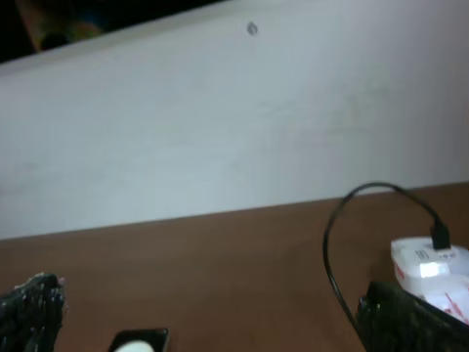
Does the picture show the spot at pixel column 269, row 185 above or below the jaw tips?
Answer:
The spot at pixel column 269, row 185 appears above the jaw tips in the picture.
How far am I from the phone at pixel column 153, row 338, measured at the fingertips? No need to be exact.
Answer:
Straight-line range from the fingertips to the phone at pixel column 153, row 338: 33 cm.
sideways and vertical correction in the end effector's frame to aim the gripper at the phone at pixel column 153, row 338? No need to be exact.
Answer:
To line the gripper up with the phone at pixel column 153, row 338 in its own frame, it should move 7 cm left and 26 cm down.
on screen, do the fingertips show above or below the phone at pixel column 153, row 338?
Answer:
In the photo, the fingertips are above the phone at pixel column 153, row 338.
